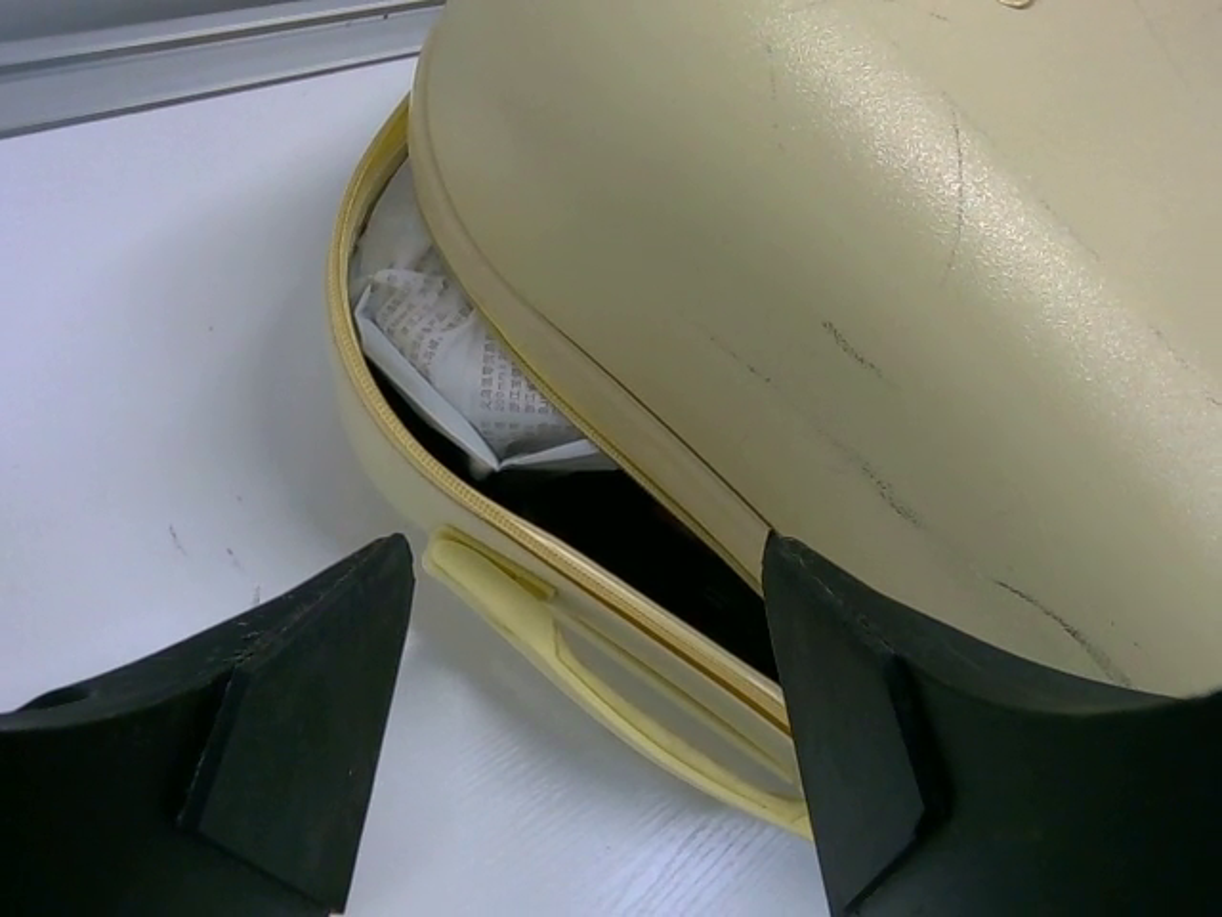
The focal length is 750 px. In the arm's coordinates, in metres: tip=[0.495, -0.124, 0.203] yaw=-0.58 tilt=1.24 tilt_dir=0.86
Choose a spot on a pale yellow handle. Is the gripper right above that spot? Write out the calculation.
Pale yellow handle: at (524, 616)
Spot straight below the gripper: (442, 646)
Error right in the picture ≈ 0.015 m
Error up in the picture ≈ 0.003 m
Picture right, in the arm's axes = (cos(yaw), sin(yaw)) = (cos(-0.58), sin(-0.58)) = (0.836, -0.548)
Picture up, in the arm's axes = (-sin(yaw), cos(yaw)) = (0.548, 0.836)
Move = error right * picture right + error up * picture up = 0.015 * (0.836, -0.548) + 0.003 * (0.548, 0.836) = (0.014, -0.006) m
Target = tip + move = (0.495, -0.124) + (0.014, -0.006) = (0.509, -0.130) m
Length of the move = sqrt(0.014^2 + (-0.006)^2) = 0.015 m
Lined up (within 0.02 m)? 0.015 < 0.02, so yes
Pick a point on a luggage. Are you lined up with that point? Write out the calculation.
Luggage: at (863, 272)
Spot straight below the gripper: (442, 646)
Error right in the picture ≈ 0.056 m
Error up in the picture ≈ 0.062 m
Picture right, in the arm's axes = (cos(yaw), sin(yaw)) = (cos(-0.58), sin(-0.58)) = (0.836, -0.548)
Picture up, in the arm's axes = (-sin(yaw), cos(yaw)) = (0.548, 0.836)
Move = error right * picture right + error up * picture up = 0.056 * (0.836, -0.548) + 0.062 * (0.548, 0.836) = (0.081, 0.021) m
Target = tip + move = (0.495, -0.124) + (0.081, 0.021) = (0.576, -0.103) m
Length of the move = sqrt(0.081^2 + 0.021^2) = 0.084 m
Lined up (within 0.02 m)? 0.084 >= 0.02, so no
